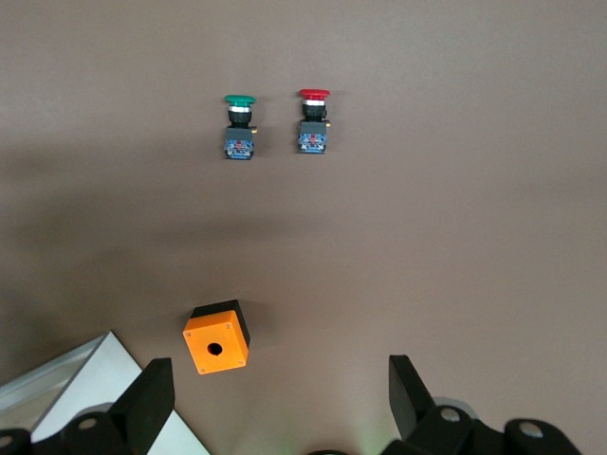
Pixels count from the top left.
**Question:** How wide does the orange box at 215,334 measure? I need it in cm. A rough figure will do.
**Answer:** 9

**Question:** Give me the range from the camera to the orange box at 215,334. I need it in cm. A rough figure will do.
**Answer:** 52

